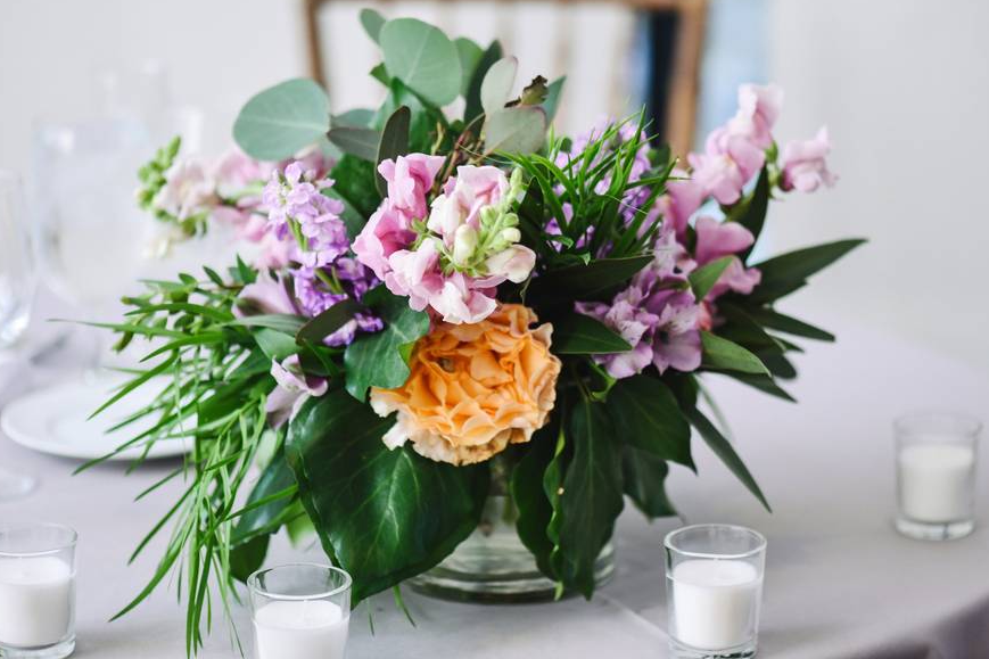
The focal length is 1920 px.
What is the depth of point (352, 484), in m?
0.988
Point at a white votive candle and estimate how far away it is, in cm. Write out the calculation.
Pixel: (30, 600)
Edges: (17, 558), (43, 645)
Apparent size = √((43 − 17)² + (645 − 558)²) = 91 px
Physical size ≈ 4.5 cm
Distance = focal length × physical size ÷ apparent size = 1920 × 4.5 ÷ 91 = 94.9 cm
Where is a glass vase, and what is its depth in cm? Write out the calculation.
Pixel: (496, 560)
Edges: (408, 583), (612, 546)
Apparent size = √((612 − 408)² + (583 − 546)²) = 207 px
Physical size ≈ 11.3 cm
Distance = focal length × physical size ÷ apparent size = 1920 × 11.3 ÷ 207 = 104.8 cm
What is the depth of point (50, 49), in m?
2.861
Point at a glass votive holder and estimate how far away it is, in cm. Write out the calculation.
Pixel: (936, 475)
Edges: (934, 540), (938, 413)
Apparent size = √((938 − 934)² + (540 − 413)²) = 127 px
Physical size ≈ 7.4 cm
Distance = focal length × physical size ÷ apparent size = 1920 × 7.4 ÷ 127 = 111.9 cm
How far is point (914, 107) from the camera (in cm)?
295.0
